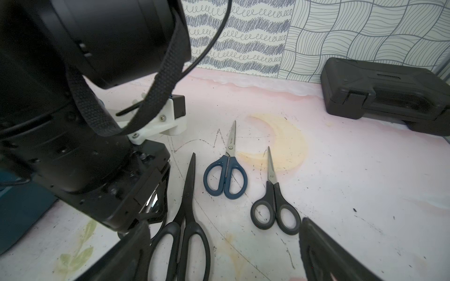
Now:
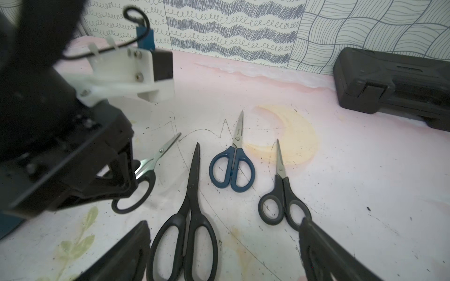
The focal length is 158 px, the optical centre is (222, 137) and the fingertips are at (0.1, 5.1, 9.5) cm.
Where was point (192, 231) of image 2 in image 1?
[186, 239]
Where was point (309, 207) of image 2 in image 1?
[299, 211]
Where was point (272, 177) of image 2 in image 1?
[263, 183]
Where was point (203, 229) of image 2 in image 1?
[197, 237]
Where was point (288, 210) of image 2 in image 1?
[279, 214]
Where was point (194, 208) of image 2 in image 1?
[189, 216]
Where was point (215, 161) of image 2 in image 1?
[209, 170]
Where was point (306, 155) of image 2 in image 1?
[295, 161]
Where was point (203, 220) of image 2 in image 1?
[197, 228]
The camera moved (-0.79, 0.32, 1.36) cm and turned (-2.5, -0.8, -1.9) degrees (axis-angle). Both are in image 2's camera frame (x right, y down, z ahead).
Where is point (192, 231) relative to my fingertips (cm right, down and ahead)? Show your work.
Match in image 1: (186, 239)
Lens distortion: small
With the camera's turn undone = (186, 239) rotated by (2.5, 0.8, 1.9) degrees = (186, 228)
Parallax in x = 186 - 192 = -6 px, too small to triangulate
Depth by eye: about 18.0 cm
Right of the camera: about -3.5 cm
Down from the camera: about 10.0 cm
Offset = (right, down, depth) - fingertips = (-3.5, 10.0, 18.0) - (0.1, 5.1, 9.5) = (-3.6, 4.9, 8.5) cm
Between the fingers? no
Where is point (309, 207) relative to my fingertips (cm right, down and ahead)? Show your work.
Match in image 1: (299, 211)
Lens distortion: small
With the camera's turn undone = (299, 211) rotated by (2.5, 0.8, 1.9) degrees = (298, 206)
Parallax in x = 298 - 309 = -11 px
Pixels from centre = 298 - 222 = 76 px
Depth = (focal length * move right - pixels from centre * move ahead) / parallax = (158 * (-0.79) - 76 * 1.36) / (-11) = (-124.82 - 103.36) / (-11) = -228.18 / (-11) = 20.7 cm
Right of the camera: about 11.4 cm
Down from the camera: about 8.6 cm
Offset = (right, down, depth) - fingertips = (11.4, 8.6, 20.7) - (0.1, 5.1, 9.5) = (11.3, 3.5, 11.2) cm
Between the fingers? no
